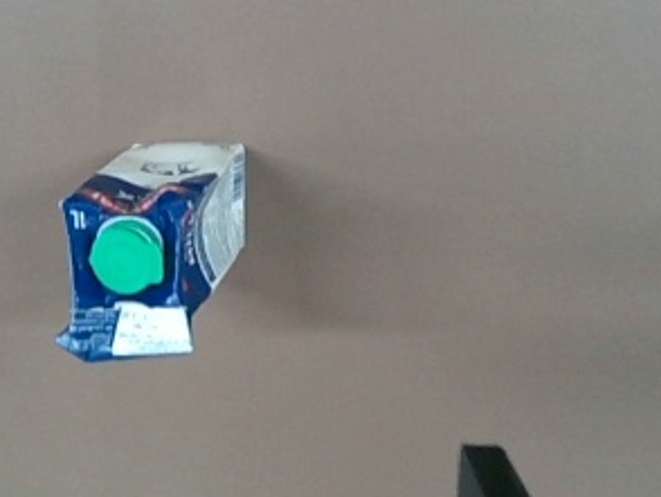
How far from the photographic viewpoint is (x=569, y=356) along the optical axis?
603 mm

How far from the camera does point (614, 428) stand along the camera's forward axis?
616 mm

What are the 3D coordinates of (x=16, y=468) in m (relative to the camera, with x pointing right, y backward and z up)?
(-0.225, -0.627, -0.157)

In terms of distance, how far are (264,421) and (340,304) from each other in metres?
0.100

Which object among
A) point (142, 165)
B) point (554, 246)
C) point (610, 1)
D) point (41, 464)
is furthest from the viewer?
point (41, 464)

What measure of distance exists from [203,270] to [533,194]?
0.238m

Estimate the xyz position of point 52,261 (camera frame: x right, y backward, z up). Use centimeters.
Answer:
(-19.0, -58.8, -0.9)

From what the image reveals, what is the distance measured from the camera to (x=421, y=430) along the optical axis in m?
0.617

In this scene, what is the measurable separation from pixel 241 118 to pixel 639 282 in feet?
0.925

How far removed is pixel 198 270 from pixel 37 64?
21.7 cm

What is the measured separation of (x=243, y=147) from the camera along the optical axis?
56.4 cm

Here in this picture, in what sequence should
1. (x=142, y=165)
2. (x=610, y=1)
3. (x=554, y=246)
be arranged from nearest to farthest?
(x=142, y=165), (x=610, y=1), (x=554, y=246)

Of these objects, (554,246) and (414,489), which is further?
(414,489)

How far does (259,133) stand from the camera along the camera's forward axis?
565mm

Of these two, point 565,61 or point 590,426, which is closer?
point 565,61

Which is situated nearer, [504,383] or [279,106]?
[279,106]

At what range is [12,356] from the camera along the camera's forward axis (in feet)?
1.987

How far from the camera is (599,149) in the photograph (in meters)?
0.568

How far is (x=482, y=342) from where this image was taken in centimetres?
60.1

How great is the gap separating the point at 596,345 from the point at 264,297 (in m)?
0.223

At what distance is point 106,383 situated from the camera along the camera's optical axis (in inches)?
24.03

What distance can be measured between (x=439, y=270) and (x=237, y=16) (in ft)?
0.700

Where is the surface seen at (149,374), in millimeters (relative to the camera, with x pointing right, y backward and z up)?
(-126, -609, -86)
